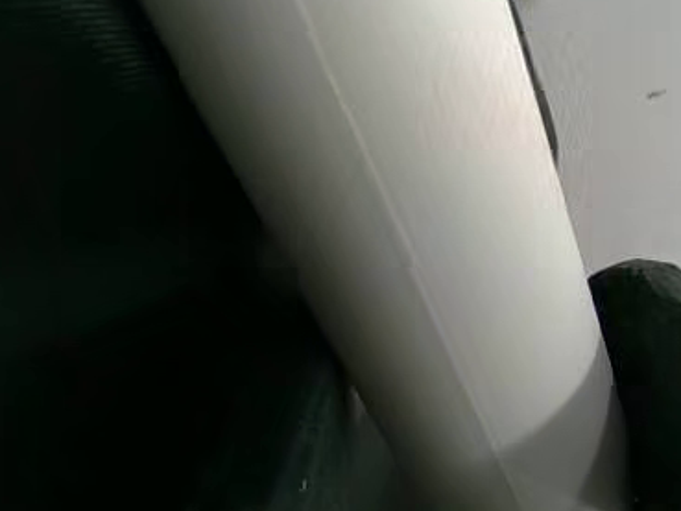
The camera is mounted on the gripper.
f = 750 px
Tell me how far into the scene the leg at pixel (379, 163) sits, measured from the camera. Reply in plain English. -> About 6.3 centimetres from the camera.
What is the Euclidean distance between the leg at pixel (379, 163) and the point at (227, 113)? Reply in plain English. -> The distance is about 1.4 centimetres.
How much distance separates the camera from the point at (412, 26)? Reply in plain English. -> About 6.0 centimetres.
Say how far the point at (294, 130) is from the point at (312, 93). Reply in plain English. -> Roughly 0.4 centimetres in a straight line.
Checking: how far is the point at (678, 345) from my camera right now? Reply in plain English. -> The depth is 6.8 centimetres.
